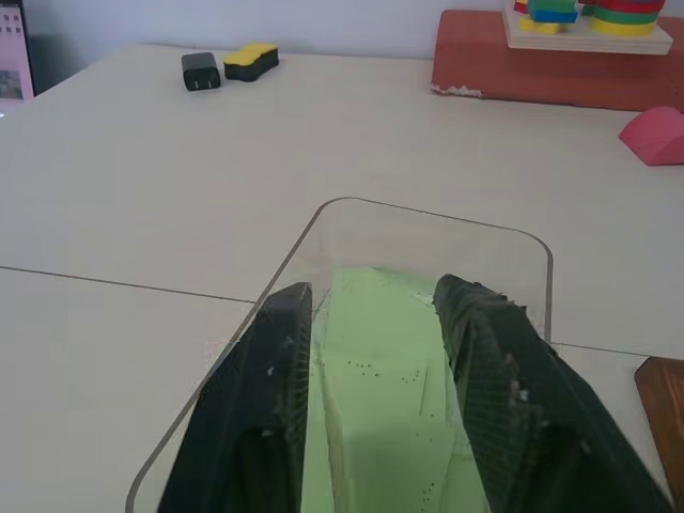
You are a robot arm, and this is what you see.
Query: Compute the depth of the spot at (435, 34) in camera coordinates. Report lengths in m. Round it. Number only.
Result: 0.51
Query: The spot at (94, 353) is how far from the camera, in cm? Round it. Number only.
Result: 21
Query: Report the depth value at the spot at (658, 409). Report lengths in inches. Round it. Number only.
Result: 7
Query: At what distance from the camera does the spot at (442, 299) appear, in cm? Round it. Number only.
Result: 10
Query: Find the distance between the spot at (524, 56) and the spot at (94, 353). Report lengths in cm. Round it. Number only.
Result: 44
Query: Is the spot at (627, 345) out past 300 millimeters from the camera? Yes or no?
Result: No
